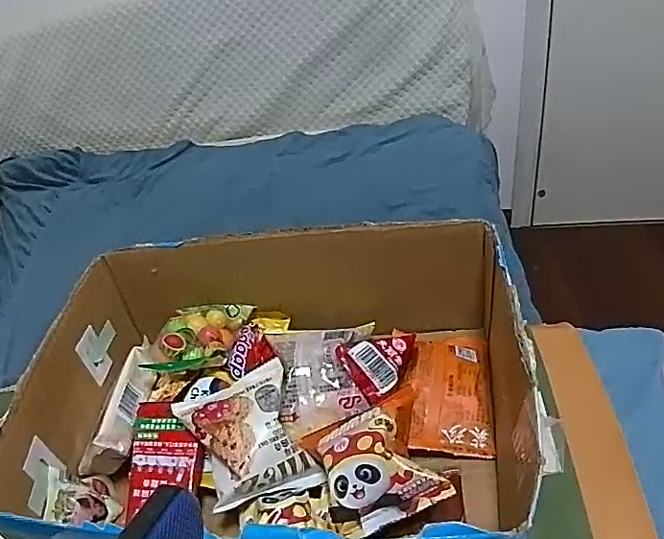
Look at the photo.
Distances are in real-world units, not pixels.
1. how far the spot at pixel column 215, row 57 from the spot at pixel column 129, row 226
The distance is about 0.54 m.
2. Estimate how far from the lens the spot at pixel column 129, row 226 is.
Approximately 1.38 m.
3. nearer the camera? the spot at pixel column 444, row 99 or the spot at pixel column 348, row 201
The spot at pixel column 348, row 201 is closer to the camera.
